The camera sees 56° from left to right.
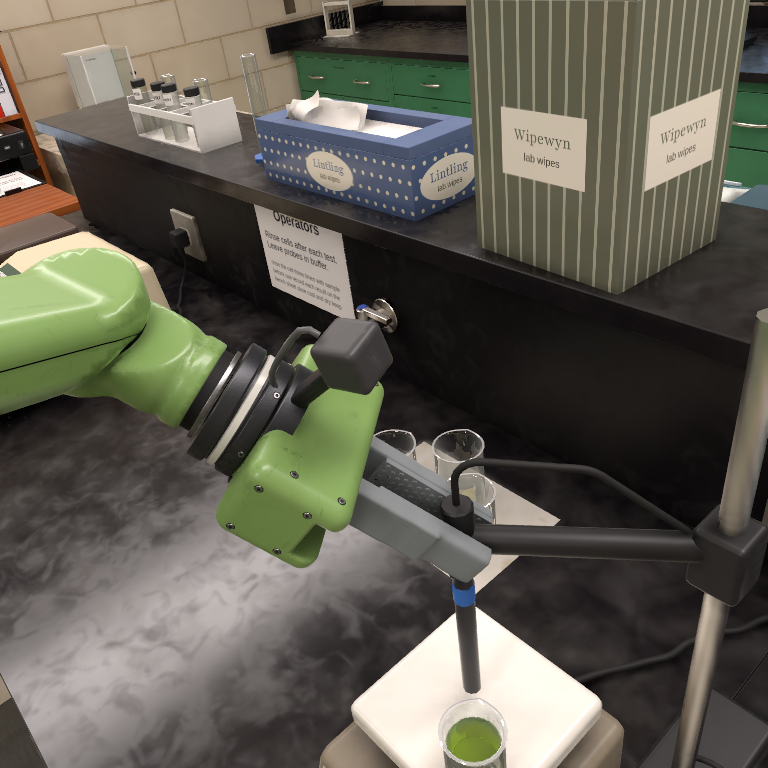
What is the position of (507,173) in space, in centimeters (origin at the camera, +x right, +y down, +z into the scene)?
(11.5, -19.7, 67.4)

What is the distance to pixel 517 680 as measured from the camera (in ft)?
1.575

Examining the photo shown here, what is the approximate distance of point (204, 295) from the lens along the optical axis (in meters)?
1.294

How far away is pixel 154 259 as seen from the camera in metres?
1.467

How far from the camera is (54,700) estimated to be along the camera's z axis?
24.89 inches

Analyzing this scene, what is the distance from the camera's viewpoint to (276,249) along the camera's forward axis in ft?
3.567

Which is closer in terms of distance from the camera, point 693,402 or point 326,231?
point 693,402

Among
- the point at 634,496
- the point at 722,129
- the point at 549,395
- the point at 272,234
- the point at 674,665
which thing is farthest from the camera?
the point at 272,234

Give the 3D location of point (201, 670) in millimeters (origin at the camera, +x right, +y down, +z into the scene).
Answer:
(-162, 254, 640)

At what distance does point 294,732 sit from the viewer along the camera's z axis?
58.1 cm

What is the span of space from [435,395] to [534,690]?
19.98 inches

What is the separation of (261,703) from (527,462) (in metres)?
0.383

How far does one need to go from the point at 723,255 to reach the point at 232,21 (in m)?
3.676

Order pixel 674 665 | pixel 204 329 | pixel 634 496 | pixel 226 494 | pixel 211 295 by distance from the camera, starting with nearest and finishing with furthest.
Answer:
pixel 226 494
pixel 634 496
pixel 674 665
pixel 204 329
pixel 211 295

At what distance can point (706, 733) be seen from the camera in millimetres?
516

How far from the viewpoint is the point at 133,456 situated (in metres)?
0.917

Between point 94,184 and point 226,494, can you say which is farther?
point 94,184

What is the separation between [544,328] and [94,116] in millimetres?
1263

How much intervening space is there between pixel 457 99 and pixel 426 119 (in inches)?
100.77

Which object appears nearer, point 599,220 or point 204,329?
point 599,220

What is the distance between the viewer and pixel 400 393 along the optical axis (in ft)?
3.158

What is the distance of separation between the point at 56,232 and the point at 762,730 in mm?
1177

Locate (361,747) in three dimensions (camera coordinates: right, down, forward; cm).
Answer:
(-1.5, 24.7, 49.1)
